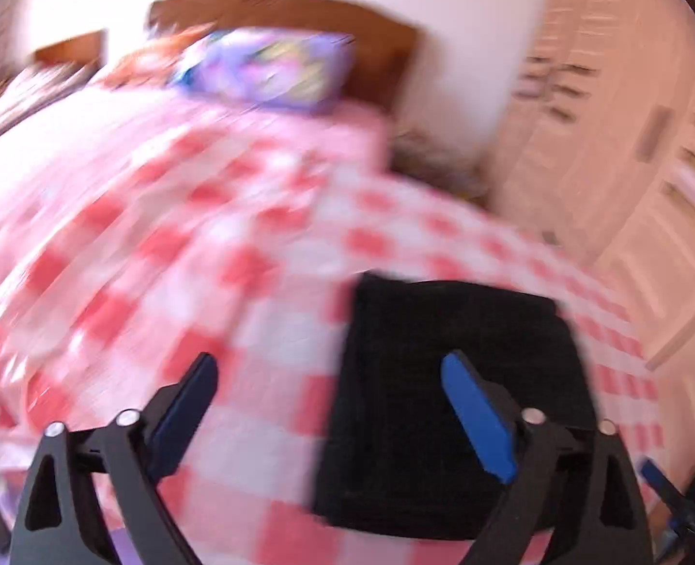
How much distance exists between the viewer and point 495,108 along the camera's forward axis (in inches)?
54.95

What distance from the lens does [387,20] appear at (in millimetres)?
1096

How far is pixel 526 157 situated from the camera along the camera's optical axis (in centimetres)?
112.3

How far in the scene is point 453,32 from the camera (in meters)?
1.129

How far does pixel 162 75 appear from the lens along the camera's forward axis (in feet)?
3.009

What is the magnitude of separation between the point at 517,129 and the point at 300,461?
1657mm

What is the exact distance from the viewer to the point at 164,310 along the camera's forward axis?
0.235 m

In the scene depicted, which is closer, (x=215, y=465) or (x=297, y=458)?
(x=215, y=465)

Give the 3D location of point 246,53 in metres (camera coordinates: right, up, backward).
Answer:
(-0.370, 0.867, -0.836)

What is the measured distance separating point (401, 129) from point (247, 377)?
1658 millimetres

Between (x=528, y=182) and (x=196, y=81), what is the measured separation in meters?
1.463

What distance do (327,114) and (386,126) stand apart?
298 millimetres

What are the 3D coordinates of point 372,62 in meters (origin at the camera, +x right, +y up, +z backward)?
(0.146, 1.119, -1.224)

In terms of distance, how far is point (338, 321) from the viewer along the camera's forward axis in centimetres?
28.6

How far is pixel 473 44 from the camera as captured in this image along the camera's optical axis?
1154 mm

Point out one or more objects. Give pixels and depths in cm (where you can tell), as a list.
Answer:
- red-and-white checked bedspread (163, 257): 27.3 cm
- black pants (413, 392)

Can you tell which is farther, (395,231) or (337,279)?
(395,231)

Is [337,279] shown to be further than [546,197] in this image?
No
